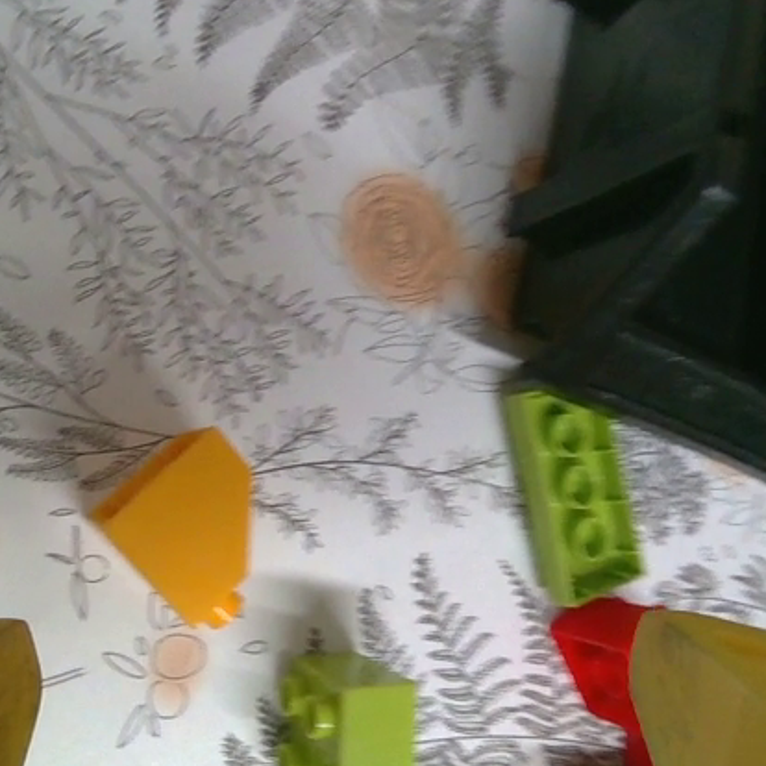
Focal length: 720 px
In a mirrored, selfie-style preview of this shot, which way from the orange lego located at (176, 520) is the long green brick located at (563, 443): left or right?
=> left
Rotating the picture 90 degrees counterclockwise, which would sit farther left, the red lego located at (593, 633) or the long green brick located at (563, 443)?
=> the long green brick
For a vector drawn from the long green brick located at (563, 443) to the orange lego located at (176, 520) in image coordinates, does its horizontal component point right or left?
=> left
Would the red lego located at (593, 633) be left of centre in a horizontally flipped copy of this image?
=> yes
